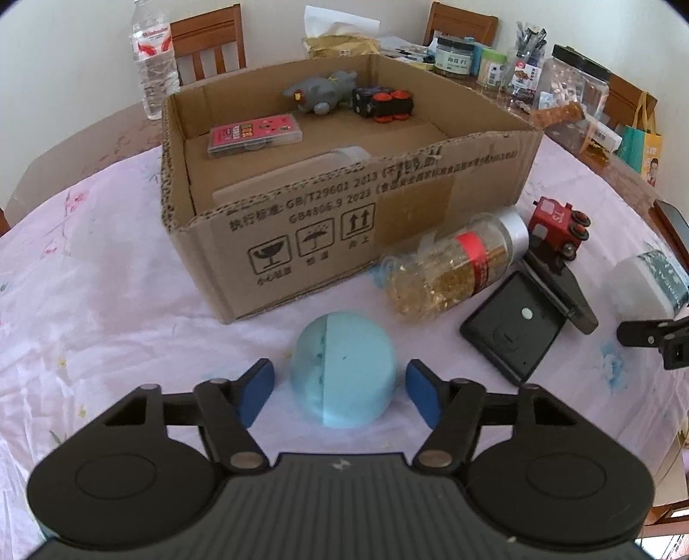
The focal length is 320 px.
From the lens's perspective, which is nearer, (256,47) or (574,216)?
(574,216)

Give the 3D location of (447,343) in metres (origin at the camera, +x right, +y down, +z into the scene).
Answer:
(0.058, 0.030, 0.170)

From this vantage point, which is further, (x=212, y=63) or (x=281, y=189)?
(x=212, y=63)

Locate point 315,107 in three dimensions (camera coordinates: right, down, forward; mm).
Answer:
(-26, -185, 290)

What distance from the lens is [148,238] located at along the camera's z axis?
216 mm

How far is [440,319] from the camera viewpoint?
0.178 m

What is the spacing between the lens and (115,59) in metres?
0.686

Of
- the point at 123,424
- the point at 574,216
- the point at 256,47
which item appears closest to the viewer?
the point at 123,424

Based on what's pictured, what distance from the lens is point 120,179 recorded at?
0.875 feet

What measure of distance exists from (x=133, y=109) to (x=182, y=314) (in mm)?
510

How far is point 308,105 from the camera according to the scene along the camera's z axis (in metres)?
0.289

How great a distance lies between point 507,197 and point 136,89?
125.4 centimetres

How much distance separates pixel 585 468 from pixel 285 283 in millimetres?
154

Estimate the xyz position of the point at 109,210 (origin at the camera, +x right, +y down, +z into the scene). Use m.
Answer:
(-0.218, -0.074, 0.238)

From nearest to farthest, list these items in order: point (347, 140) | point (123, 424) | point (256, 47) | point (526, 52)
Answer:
point (123, 424)
point (347, 140)
point (526, 52)
point (256, 47)

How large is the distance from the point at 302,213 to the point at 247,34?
1249mm

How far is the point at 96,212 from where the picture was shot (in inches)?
9.33

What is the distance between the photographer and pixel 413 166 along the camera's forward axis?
150 millimetres

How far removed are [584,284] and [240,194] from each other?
0.802 feet

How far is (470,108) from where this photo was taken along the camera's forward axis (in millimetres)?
235

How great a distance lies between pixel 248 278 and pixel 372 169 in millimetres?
78

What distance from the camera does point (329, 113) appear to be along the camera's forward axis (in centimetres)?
31.3

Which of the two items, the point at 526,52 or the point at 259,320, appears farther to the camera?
the point at 526,52
